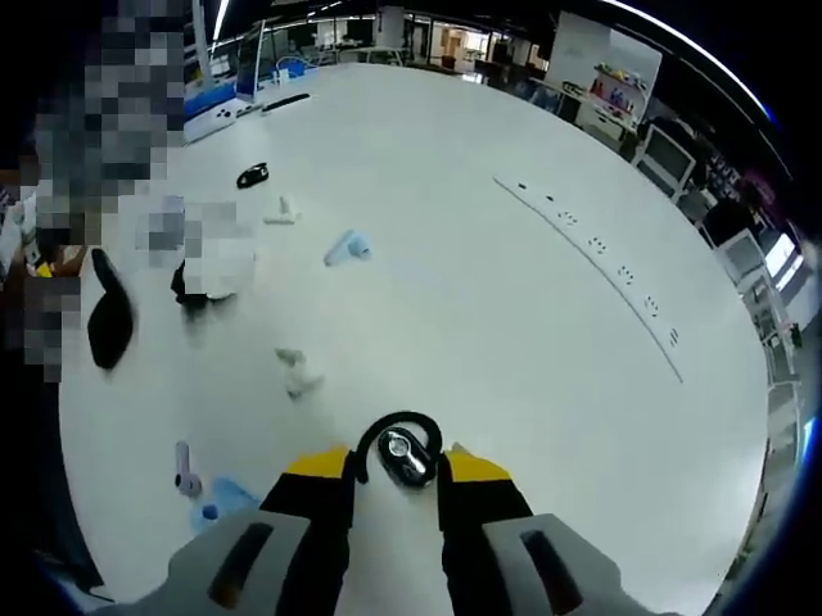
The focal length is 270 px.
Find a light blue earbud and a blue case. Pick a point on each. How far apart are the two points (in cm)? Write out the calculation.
Light blue earbud: pixel (346, 248), depth ≈ 18.4 cm
Blue case: pixel (221, 499), depth ≈ 9.0 cm
Difference in the image plane ≈ 14.8 cm
Depth difference = 18.4 - 9.0 = 9.4 cm
Distance = √(difference in the image plane² + depth difference²) = √(14.8² + 9.4²) = 17.5 cm
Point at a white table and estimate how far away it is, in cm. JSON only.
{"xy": [515, 333], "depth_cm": 16.1}
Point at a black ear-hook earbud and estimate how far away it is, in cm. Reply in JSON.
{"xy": [402, 449], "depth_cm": 12.0}
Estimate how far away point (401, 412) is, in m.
0.133
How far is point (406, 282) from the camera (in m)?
0.176
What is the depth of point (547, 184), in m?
0.264
